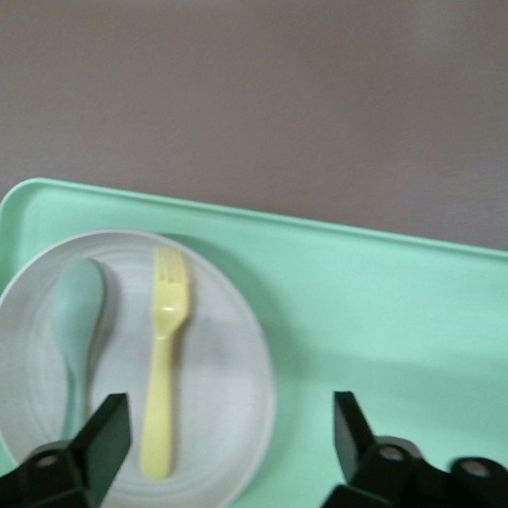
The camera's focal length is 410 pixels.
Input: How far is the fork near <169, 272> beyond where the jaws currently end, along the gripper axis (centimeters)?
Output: 10.2 cm
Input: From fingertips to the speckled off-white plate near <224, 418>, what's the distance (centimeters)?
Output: 11.7 cm
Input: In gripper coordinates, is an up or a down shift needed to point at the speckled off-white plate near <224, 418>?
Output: down
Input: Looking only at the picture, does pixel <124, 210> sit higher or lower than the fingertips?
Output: higher
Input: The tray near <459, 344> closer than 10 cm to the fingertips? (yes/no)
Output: no
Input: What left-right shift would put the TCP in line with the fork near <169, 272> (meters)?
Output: 0.045 m left
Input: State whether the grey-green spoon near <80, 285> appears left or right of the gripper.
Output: left
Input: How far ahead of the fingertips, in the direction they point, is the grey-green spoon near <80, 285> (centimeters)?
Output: 10.5 cm
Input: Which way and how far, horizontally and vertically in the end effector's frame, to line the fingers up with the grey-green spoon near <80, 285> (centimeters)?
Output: 10.3 cm left / 2.9 cm up
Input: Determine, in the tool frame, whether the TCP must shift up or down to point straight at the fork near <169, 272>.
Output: up
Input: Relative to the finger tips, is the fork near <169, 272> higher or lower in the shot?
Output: higher
